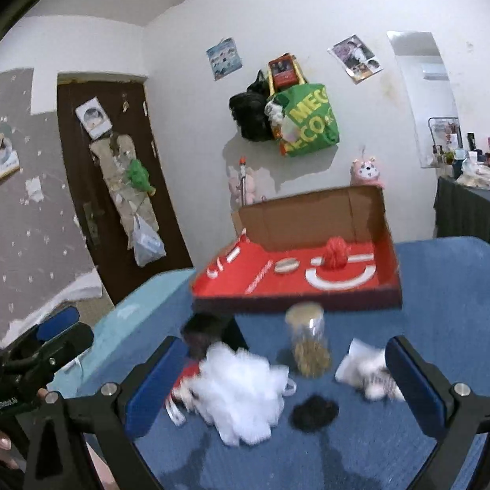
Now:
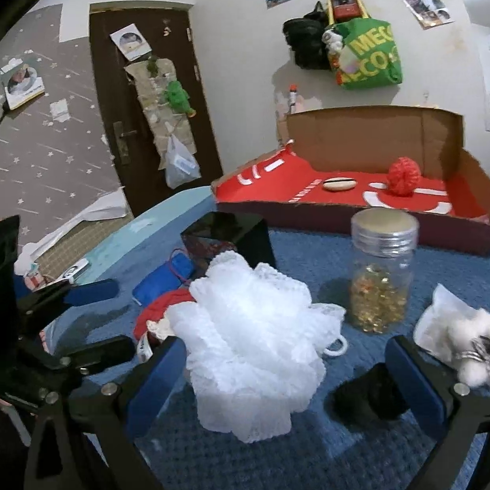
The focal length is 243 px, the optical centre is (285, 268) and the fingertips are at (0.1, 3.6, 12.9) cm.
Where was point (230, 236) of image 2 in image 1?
[215, 333]
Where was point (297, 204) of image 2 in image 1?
[254, 297]
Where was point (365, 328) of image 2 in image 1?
[306, 375]
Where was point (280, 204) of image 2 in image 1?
[242, 298]
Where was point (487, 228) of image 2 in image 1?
[391, 292]
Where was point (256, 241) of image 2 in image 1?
[231, 332]
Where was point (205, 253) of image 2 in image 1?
[200, 343]
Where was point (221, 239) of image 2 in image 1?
[208, 333]
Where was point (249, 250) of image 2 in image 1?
[229, 338]
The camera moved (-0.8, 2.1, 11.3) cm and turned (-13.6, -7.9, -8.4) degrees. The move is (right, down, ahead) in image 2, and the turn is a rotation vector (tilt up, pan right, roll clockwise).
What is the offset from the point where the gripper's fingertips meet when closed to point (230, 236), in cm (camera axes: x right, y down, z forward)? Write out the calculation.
In image 1: (215, 333)
Lens distortion: too large to triangulate
Depth by eye: about 17.4 cm
Right of the camera = (x - centre x) * depth / focal length = (230 - 285) * 17.4 / 243 = -3.9 cm
Down from the camera = (y - centre y) * depth / focal length = (236 - 268) * 17.4 / 243 = -2.3 cm
From the fingertips = (right, down, depth) - fingertips = (-3.9, -2.3, 17.4) - (0.1, 3.6, 12.9) = (-4.0, -5.9, 4.5) cm
Between the fingers? no
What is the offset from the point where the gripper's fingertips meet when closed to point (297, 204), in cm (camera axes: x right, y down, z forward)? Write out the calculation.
In image 1: (254, 297)
Lens distortion: small
Corrected for the turn = (254, 297) rotated by (13.6, 7.9, 8.4) degrees = (288, 237)
Parallax in y = 237 - 204 = 33 px
Pixels from centre = 237 - 268 = -31 px
Depth = (focal length * move down - pixels from centre * move ahead) / parallax = (243 * 2.1 - (-31) * 11.3) / 33 = (510.3 - (-350.3)) / 33 = 860.6 / 33 = 26.1 cm
Right of the camera: about 1.4 cm
Down from the camera: about -7.2 cm
From the fingertips = (right, down, depth) - fingertips = (1.4, -7.2, 26.1) - (0.1, 3.6, 12.9) = (1.3, -10.8, 13.2) cm
Between the fingers? no
